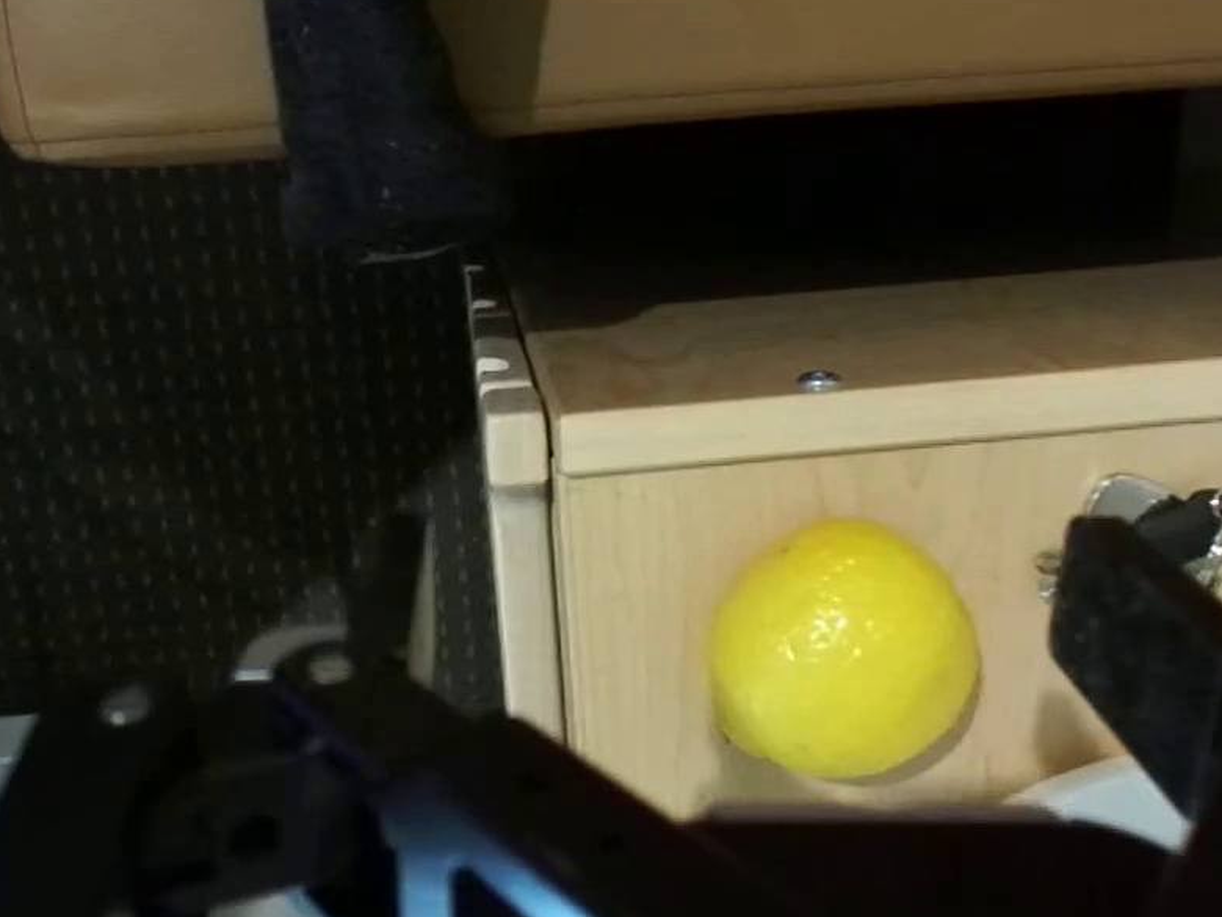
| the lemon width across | 76 mm. |
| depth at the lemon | 299 mm. |
